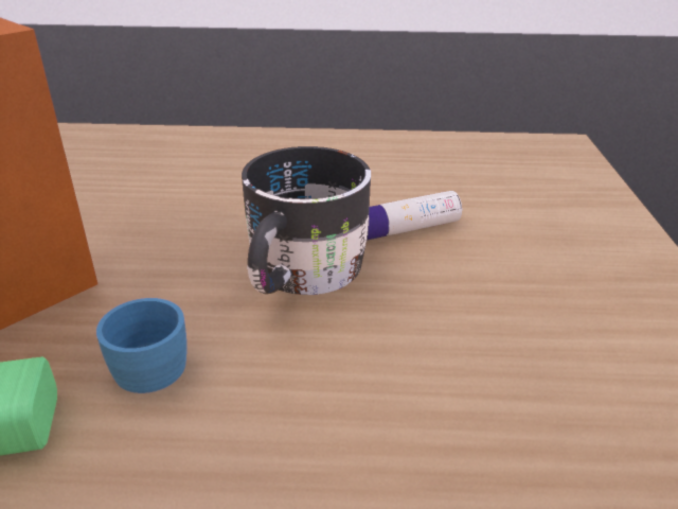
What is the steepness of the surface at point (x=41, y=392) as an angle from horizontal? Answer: 89°
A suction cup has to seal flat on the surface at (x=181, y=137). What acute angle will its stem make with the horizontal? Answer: 90°
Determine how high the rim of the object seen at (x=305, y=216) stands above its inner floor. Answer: 5.8 centimeters
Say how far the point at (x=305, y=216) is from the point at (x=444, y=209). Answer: 12.2 centimeters
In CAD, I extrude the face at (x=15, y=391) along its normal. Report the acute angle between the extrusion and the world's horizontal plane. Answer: 90°
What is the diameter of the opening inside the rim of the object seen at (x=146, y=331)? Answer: 3.4 centimeters
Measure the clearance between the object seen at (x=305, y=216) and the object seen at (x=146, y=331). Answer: 3.7 centimeters
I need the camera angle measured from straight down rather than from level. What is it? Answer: 57°
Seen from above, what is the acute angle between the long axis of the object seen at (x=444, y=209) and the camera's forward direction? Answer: 67°
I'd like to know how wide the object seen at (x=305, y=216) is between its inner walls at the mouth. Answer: 6.6 centimeters
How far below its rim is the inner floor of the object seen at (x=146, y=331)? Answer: 2.4 centimeters
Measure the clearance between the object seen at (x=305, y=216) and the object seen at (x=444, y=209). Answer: 0.7 centimeters
